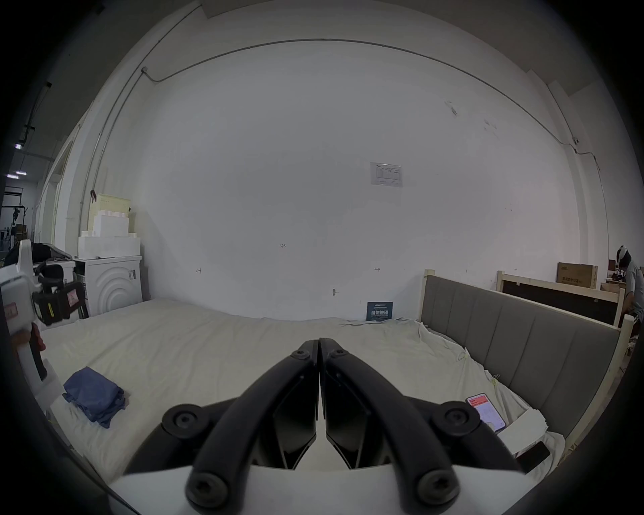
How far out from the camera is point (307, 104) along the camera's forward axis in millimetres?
1127

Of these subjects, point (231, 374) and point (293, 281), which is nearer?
point (231, 374)

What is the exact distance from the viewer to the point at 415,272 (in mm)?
1176

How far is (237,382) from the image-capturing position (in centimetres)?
49.2

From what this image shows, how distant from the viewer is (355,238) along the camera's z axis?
1.17 metres

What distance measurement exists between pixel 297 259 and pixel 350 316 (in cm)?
49.9

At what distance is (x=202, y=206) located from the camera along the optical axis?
46.45 inches

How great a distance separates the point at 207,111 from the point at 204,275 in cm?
141.4

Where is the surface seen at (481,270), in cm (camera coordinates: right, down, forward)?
(125.7, 10.0, 116.6)

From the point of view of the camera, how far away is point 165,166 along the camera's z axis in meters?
1.17

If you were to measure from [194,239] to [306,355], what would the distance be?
145.9 centimetres

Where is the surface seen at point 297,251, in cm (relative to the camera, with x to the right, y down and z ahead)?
(-15.4, -4.1, 118.1)

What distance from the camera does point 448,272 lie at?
1.17m

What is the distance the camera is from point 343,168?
3.786ft

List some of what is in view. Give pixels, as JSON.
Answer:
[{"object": "grey headboard", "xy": [522, 333]}, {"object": "phone", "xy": [486, 412]}, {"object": "shirt", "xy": [93, 395]}]

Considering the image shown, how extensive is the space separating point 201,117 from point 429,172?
1925 mm

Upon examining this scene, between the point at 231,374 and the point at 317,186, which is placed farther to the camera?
the point at 317,186
